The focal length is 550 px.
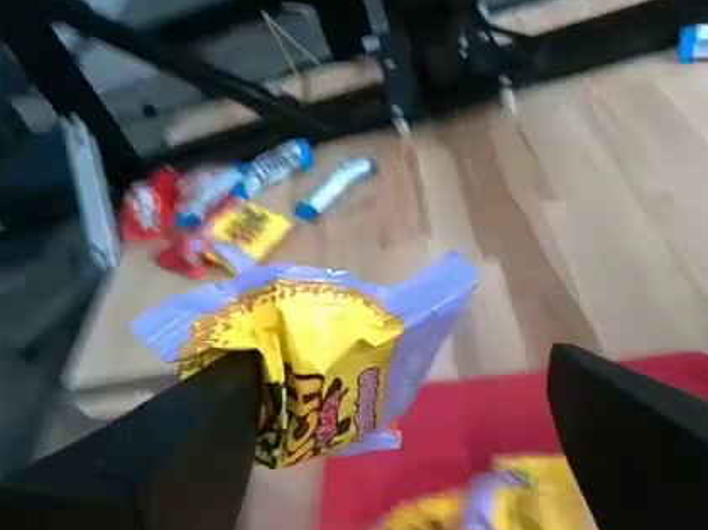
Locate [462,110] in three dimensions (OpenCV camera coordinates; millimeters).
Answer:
(109, -156, 553)

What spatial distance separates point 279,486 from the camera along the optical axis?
32.7cm

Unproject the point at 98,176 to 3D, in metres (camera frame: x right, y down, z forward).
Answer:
(-0.265, -0.092, 0.572)

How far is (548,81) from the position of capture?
543 mm

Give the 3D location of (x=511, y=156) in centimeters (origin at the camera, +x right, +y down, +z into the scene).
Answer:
(13.8, -9.5, 48.0)

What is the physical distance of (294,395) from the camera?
0.100 m

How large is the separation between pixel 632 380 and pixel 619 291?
29.3 cm

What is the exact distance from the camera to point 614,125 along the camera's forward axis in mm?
466

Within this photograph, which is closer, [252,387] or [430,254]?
[252,387]

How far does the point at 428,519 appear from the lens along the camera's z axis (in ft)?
0.815

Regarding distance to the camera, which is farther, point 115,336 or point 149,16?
point 149,16

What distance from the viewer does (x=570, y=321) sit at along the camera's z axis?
346 mm

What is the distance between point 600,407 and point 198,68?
533 mm

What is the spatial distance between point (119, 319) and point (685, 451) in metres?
0.491

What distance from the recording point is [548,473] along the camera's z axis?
254mm

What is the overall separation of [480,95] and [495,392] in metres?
0.364

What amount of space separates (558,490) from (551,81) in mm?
422

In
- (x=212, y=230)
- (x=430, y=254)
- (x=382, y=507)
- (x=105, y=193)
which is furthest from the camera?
(x=105, y=193)

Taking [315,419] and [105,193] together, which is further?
[105,193]

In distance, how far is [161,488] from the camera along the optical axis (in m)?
0.063

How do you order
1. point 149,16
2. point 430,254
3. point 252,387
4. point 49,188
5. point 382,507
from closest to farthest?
point 252,387 < point 382,507 < point 430,254 < point 49,188 < point 149,16

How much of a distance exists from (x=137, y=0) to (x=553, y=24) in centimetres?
77.9

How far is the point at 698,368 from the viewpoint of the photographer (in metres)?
0.235
